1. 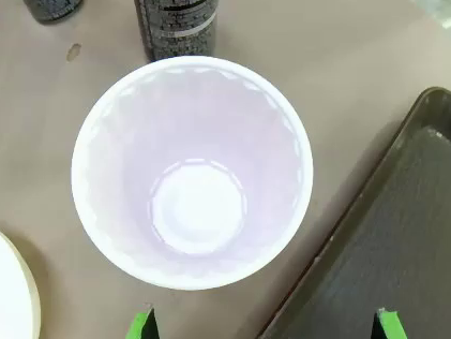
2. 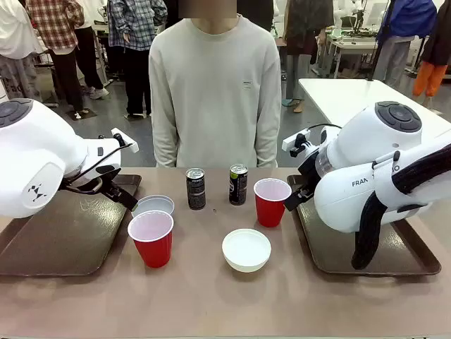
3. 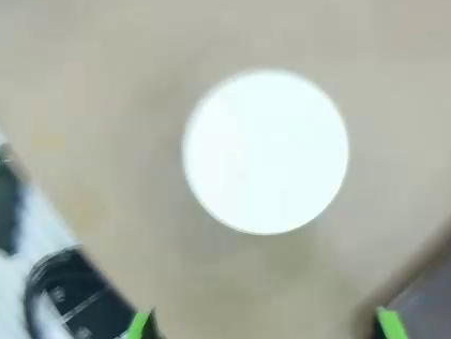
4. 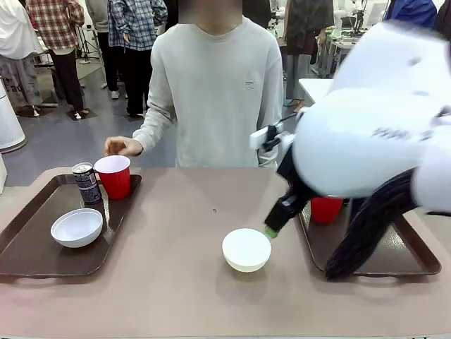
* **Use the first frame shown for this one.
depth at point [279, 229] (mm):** 154
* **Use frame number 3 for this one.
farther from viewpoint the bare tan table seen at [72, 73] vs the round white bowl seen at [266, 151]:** bare tan table
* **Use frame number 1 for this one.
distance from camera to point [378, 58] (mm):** 292
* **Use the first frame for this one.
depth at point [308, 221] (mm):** 255
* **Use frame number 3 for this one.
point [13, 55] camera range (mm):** 352
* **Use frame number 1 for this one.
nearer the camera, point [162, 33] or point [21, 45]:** point [162, 33]
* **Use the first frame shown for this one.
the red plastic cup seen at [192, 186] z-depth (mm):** 249
